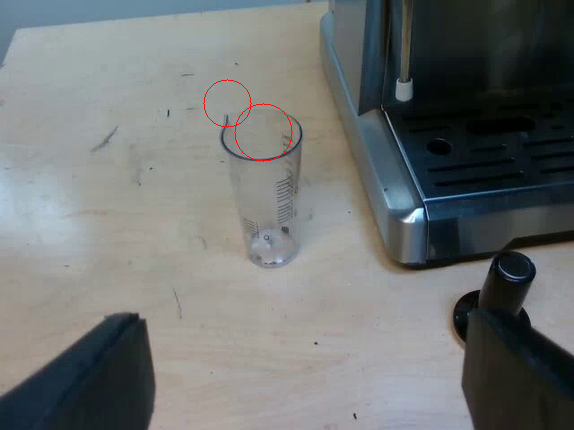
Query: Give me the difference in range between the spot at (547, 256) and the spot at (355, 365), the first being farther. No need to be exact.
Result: Compared with the spot at (355, 365), the spot at (547, 256) is farther from the lens by 6 cm.
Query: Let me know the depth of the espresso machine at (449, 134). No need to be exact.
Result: From the lens, the espresso machine at (449, 134) is about 42 cm away.
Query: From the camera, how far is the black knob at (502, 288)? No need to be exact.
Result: The z-distance from the camera to the black knob at (502, 288) is 32 cm.
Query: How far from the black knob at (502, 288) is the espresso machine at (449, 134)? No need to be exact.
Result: The Euclidean distance from the espresso machine at (449, 134) to the black knob at (502, 288) measures 15 cm.
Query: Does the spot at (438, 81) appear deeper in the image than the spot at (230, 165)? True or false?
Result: True
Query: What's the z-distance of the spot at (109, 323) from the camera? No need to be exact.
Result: The spot at (109, 323) is at a depth of 11 cm.
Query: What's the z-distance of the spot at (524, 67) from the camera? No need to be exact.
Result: Relative to the camera, the spot at (524, 67) sits at a depth of 44 cm.
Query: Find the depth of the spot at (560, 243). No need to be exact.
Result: The camera is separated from the spot at (560, 243) by 42 cm.
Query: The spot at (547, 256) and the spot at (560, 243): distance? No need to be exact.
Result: A straight line from the spot at (547, 256) to the spot at (560, 243) would be 2 cm long.
